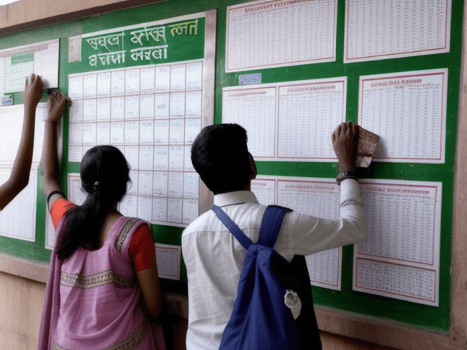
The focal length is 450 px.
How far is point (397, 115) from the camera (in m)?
1.421
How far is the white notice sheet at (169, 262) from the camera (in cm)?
199.6
